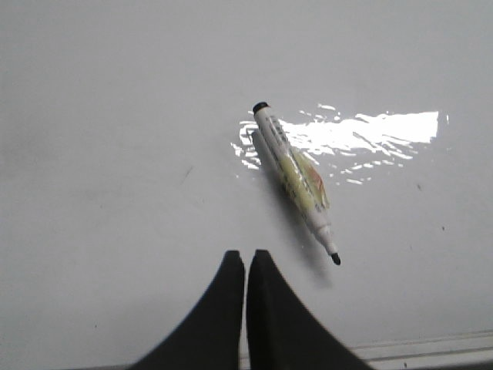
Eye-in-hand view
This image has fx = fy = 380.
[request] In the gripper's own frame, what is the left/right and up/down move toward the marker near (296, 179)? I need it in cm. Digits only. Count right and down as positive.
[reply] (3.8, 3.0)
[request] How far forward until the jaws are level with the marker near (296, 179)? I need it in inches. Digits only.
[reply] 6.0
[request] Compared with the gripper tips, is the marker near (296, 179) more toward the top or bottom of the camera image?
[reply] top
